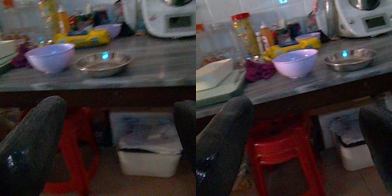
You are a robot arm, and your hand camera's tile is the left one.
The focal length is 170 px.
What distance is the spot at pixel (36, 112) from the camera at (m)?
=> 0.08 metres
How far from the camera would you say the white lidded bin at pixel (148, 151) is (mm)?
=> 823 millimetres
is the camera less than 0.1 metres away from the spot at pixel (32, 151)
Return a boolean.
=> true
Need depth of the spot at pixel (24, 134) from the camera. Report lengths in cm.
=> 6 centimetres
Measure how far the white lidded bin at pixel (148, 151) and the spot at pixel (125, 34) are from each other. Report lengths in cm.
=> 61 centimetres
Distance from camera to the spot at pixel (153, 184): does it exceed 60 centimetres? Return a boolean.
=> true
